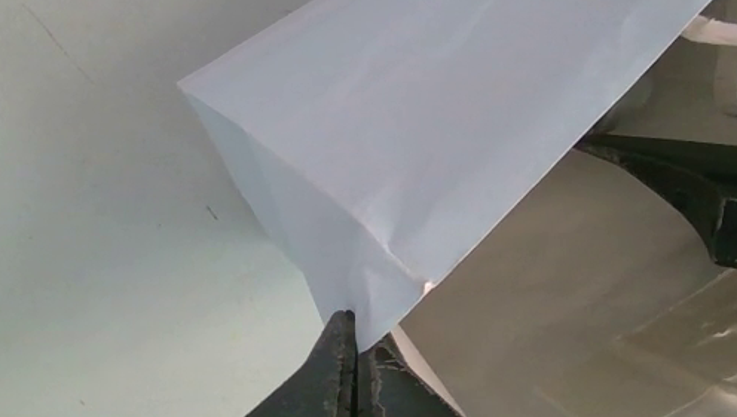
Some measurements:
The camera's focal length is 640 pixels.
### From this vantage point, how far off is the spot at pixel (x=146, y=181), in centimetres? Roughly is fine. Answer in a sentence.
In this image, the depth of the spot at pixel (x=146, y=181) is roughly 38 cm.

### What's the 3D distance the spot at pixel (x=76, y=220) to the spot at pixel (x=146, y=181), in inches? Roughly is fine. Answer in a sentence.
The distance of the spot at pixel (x=76, y=220) from the spot at pixel (x=146, y=181) is about 2 in.

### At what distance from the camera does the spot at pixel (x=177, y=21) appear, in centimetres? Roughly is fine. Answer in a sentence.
The camera sees the spot at pixel (x=177, y=21) at a depth of 41 cm.

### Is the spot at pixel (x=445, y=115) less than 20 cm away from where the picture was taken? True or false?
true

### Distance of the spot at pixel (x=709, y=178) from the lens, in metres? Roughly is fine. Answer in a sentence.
From the lens, the spot at pixel (x=709, y=178) is about 0.20 m away.

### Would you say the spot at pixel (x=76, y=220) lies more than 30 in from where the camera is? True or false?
false

